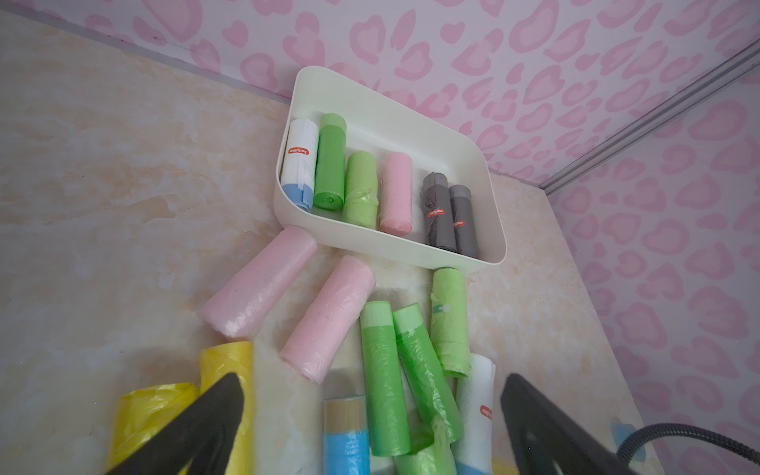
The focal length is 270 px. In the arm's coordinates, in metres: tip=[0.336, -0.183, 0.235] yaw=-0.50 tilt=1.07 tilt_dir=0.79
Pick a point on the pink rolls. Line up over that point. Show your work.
Pink rolls: at (328, 316)
Spot straight below the gripper: (271, 399)
Error right in the picture ≈ 0.038 m
Error up in the picture ≈ 0.071 m
Picture right, in the arm's axes = (cos(yaw), sin(yaw)) = (cos(-0.50), sin(-0.50)) = (0.878, -0.479)
Picture up, in the arm's axes = (-sin(yaw), cos(yaw)) = (0.479, 0.878)
Move = error right · picture right + error up · picture up = 0.038 · (0.878, -0.479) + 0.071 · (0.479, 0.878) = (0.067, 0.044) m
New position = tip + move = (0.336, -0.183) + (0.067, 0.044) = (0.403, -0.139) m
Distance to move = √(0.067² + 0.044²) = 0.080 m
Lined up before moving (within 0.02 m)? 0.080 ≥ 0.02, so no
